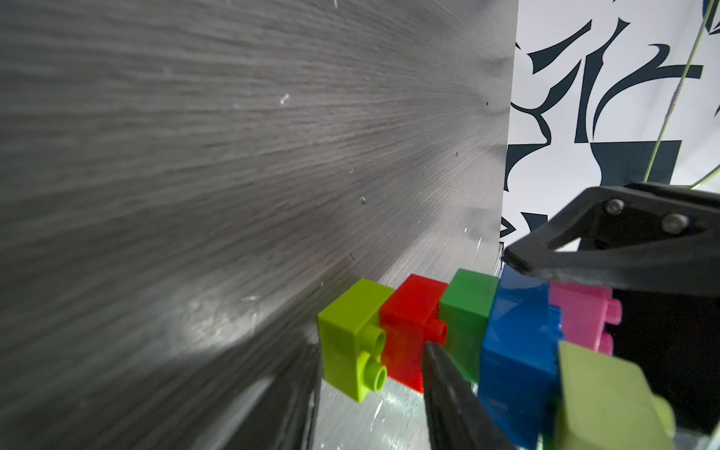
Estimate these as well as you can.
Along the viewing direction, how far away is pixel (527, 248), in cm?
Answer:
About 9.3 centimetres
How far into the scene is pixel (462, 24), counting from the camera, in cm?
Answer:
About 20.3 centimetres
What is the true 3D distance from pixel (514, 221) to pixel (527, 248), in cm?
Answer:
About 66.2 centimetres
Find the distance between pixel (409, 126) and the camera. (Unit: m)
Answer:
About 0.144 metres
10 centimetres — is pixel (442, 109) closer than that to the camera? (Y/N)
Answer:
N
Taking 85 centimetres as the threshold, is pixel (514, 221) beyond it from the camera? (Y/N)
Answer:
N
